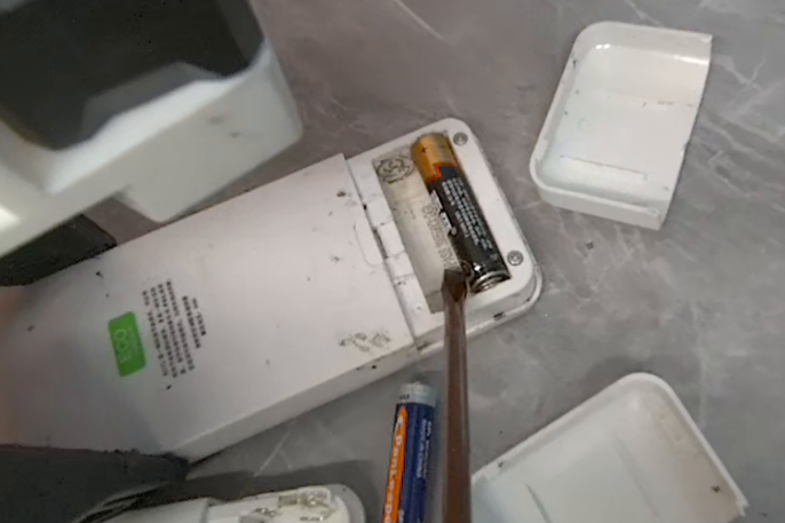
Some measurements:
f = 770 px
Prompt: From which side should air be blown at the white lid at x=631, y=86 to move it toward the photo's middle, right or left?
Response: right

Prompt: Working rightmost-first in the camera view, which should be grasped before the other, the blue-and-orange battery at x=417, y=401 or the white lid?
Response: the white lid

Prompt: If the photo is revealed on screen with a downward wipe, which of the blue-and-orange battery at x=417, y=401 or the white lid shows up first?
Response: the white lid

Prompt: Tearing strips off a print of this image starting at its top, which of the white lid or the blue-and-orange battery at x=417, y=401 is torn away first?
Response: the white lid

